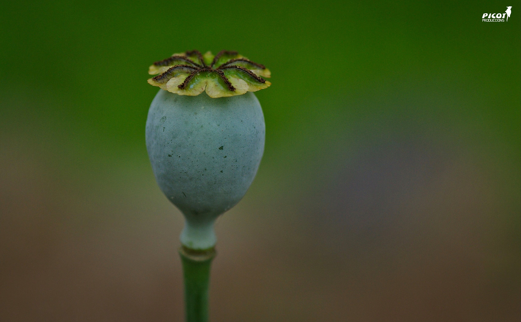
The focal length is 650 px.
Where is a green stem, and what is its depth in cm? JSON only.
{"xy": [196, 282], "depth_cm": 16.6}
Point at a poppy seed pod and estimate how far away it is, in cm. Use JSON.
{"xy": [203, 150], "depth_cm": 13.8}
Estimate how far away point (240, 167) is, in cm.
14.3
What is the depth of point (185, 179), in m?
0.142
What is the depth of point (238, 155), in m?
0.141
